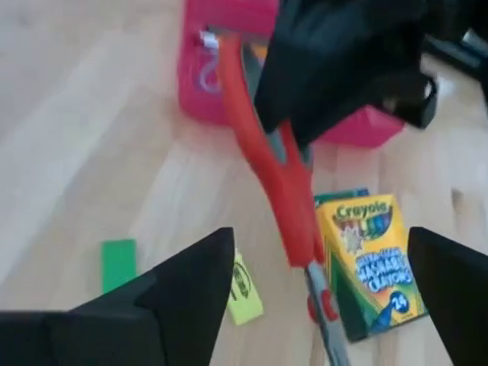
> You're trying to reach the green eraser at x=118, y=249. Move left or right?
left
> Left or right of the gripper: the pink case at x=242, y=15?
left
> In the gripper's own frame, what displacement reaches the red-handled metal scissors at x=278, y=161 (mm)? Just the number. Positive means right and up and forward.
(-16, 23, 17)
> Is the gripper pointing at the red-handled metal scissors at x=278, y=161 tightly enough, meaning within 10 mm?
no
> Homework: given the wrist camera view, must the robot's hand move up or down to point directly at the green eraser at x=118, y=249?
down
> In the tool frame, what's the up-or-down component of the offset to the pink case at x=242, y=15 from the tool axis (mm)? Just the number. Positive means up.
104
